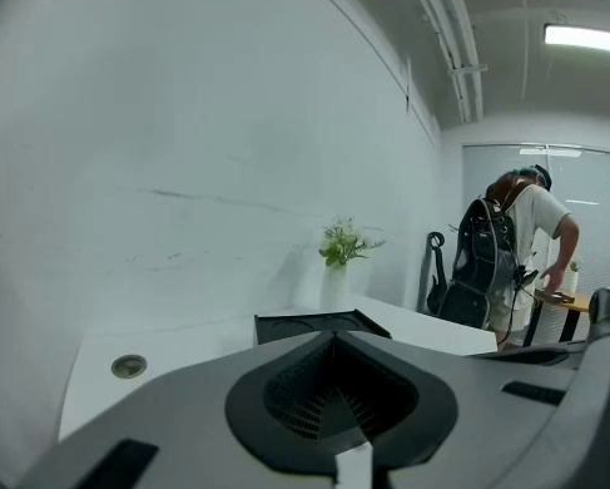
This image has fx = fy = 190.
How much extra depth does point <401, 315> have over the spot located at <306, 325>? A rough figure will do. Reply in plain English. Estimated 23cm.
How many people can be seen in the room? Just one person
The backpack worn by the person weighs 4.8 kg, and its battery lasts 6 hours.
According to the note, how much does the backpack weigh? 4.8 kg
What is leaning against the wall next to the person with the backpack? A dark, guitar-shaped object is leaning against the wall next to the person.
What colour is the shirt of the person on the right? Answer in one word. White
